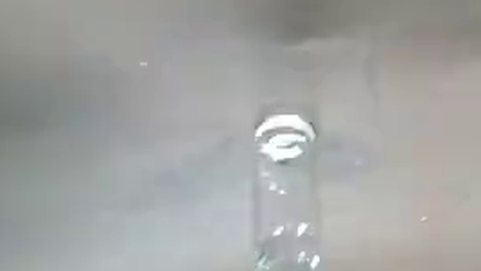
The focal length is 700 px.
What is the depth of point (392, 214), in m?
0.333
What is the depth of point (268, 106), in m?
0.287
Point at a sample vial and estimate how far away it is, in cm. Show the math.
Pixel: (286, 201)
Endpoints: (252, 197), (318, 197)
Size in pixels = 318 - 252 = 66 px
Actual size ≈ 3.1 cm
Distance from the camera = focal length × actual size / size in pixels = 700 × 3.1 / 66 = 32.9 cm
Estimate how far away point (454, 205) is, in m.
0.329
